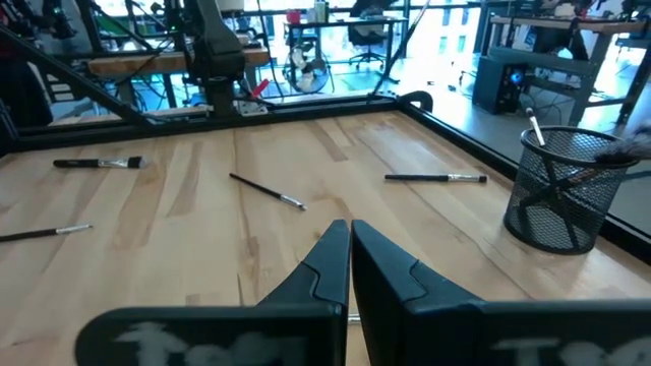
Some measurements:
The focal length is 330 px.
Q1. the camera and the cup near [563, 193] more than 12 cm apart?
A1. Yes

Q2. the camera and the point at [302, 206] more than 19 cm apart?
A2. Yes

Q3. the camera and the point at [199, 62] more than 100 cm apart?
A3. No

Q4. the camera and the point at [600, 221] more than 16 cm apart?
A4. Yes

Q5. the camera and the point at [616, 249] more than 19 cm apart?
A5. Yes

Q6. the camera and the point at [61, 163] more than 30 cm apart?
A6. Yes

